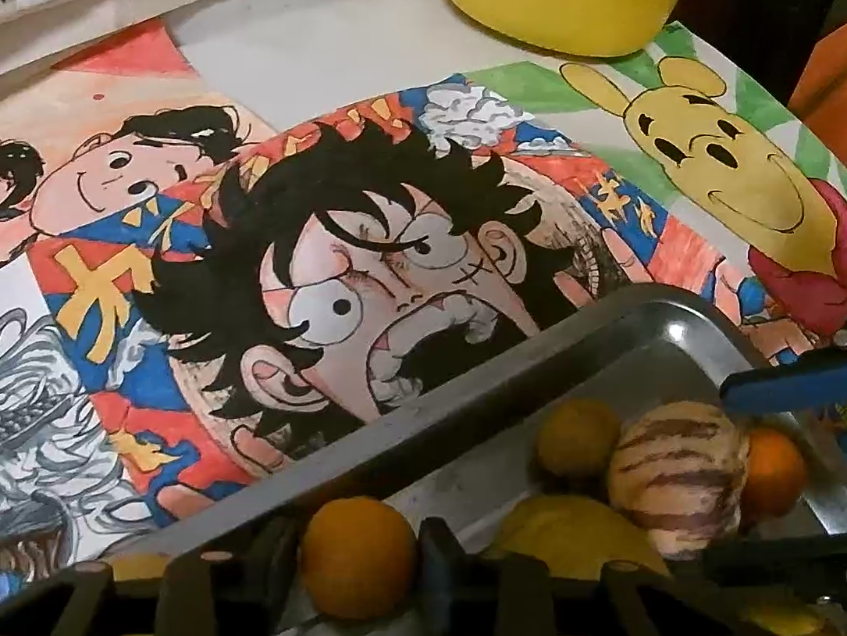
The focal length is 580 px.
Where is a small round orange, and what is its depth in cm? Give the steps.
Position in the image: (357, 559)
Endpoints: (359, 495), (359, 623)
Span in pixels = 623 - 495 = 128 px
True span ≈ 3.5 cm
Distance = focal length · true span / span in pixels = 580 · 3.5 / 128 = 15.9 cm
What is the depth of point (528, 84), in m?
0.32
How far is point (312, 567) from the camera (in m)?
0.15
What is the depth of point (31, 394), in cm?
19.8
